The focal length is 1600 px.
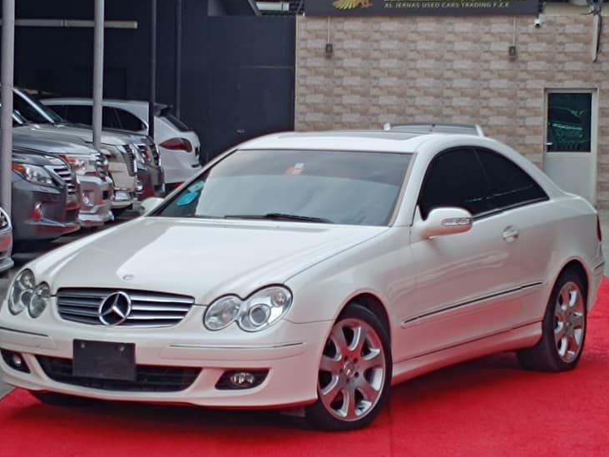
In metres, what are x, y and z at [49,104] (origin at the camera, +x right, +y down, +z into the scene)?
(-4.05, -1.97, 25.42)

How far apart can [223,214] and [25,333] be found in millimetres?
1419

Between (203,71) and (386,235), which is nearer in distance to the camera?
(386,235)

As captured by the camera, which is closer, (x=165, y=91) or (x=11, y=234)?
(x=11, y=234)

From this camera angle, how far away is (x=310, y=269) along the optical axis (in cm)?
723

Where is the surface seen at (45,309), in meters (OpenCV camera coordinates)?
(-1.20, 0.37, 7.40)

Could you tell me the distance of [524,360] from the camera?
30.6 ft

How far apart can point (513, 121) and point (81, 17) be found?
30.7 feet

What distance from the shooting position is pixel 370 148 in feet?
28.3

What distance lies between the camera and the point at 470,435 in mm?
7357

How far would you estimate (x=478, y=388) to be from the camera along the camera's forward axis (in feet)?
28.7

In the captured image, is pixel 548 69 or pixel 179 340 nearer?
pixel 179 340

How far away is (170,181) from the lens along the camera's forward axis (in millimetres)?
25378

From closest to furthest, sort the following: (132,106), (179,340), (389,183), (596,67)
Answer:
1. (179,340)
2. (389,183)
3. (132,106)
4. (596,67)

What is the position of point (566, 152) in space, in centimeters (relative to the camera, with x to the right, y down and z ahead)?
(540, -156, 3297)

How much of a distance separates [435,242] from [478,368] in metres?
1.56

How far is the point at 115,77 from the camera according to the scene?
112ft

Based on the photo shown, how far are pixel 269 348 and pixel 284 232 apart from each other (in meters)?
1.00

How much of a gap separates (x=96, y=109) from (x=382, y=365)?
1285cm

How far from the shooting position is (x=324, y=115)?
33674 millimetres

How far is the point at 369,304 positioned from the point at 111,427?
135 centimetres

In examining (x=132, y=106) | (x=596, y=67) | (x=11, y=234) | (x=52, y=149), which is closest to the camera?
(x=11, y=234)

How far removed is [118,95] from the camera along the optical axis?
1332 inches
